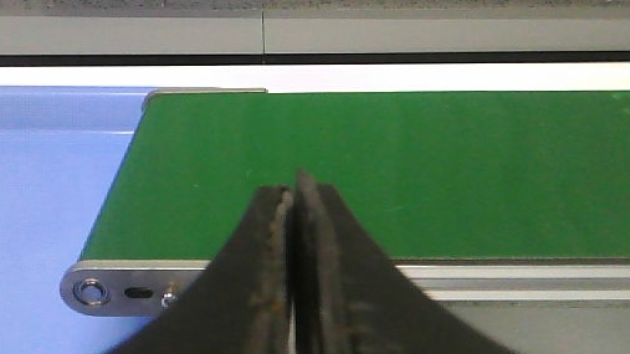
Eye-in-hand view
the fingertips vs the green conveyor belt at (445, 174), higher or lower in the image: lower
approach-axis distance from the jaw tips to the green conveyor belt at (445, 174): 176mm
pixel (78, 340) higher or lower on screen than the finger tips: lower
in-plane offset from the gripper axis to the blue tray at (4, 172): left 193mm / down 132mm
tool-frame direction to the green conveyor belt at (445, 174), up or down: down
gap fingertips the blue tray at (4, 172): 368mm
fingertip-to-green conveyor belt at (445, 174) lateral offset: right 81mm
